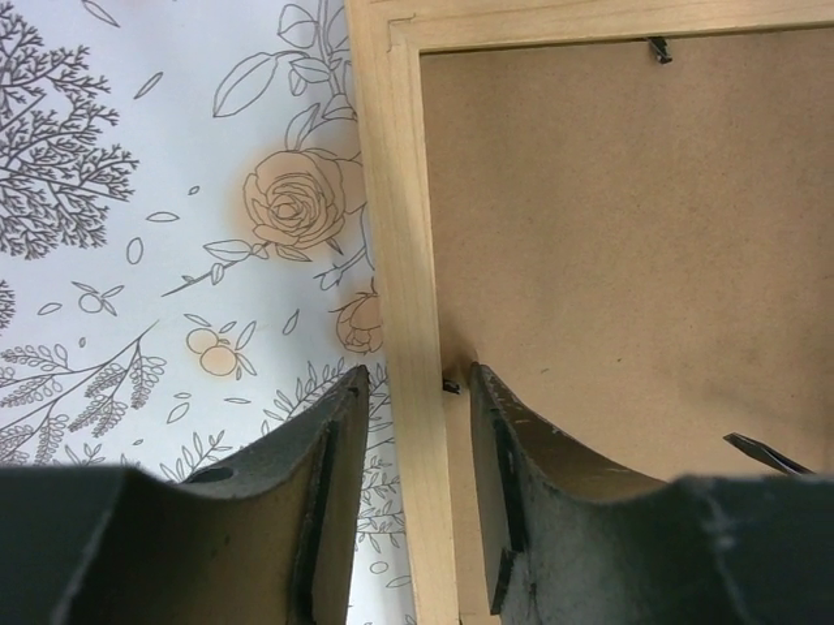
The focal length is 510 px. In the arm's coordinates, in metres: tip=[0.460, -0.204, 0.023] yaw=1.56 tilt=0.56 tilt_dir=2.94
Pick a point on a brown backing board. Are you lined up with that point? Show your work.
Brown backing board: at (632, 208)
Spot straight below the gripper: (417, 381)
Offset right in the image ≈ 0.062 m
Offset up in the image ≈ 0.048 m
Image right, in the arm's axes = (cos(yaw), sin(yaw)) = (cos(1.56), sin(1.56)) = (0.011, 1.000)
Image up, in the arm's axes = (-sin(yaw), cos(yaw)) = (-1.000, 0.011)
Move = offset right × image right + offset up × image up = 0.062 × (0.011, 1.000) + 0.048 × (-1.000, 0.011) = (-0.047, 0.063) m
Target = tip + move = (0.460, -0.204) + (-0.047, 0.063) = (0.413, -0.141) m
Length of the move = √((-0.047)² + 0.063²) = 0.079 m
Lined up (within 0.02 m)? 0.079 ≥ 0.02, so no
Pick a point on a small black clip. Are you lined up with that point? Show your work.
Small black clip: at (658, 44)
Spot straight below the gripper: (417, 381)
Offset right in the image ≈ 0.063 m
Offset up in the image ≈ 0.090 m
Image right, in the arm's axes = (cos(yaw), sin(yaw)) = (cos(1.56), sin(1.56)) = (0.011, 1.000)
Image up, in the arm's axes = (-sin(yaw), cos(yaw)) = (-1.000, 0.011)
Move = offset right × image right + offset up × image up = 0.063 × (0.011, 1.000) + 0.090 × (-1.000, 0.011) = (-0.089, 0.064) m
Target = tip + move = (0.460, -0.204) + (-0.089, 0.064) = (0.371, -0.140) m
Length of the move = √((-0.089)² + 0.064²) = 0.110 m
Lined up (within 0.02 m)? 0.110 ≥ 0.02, so no
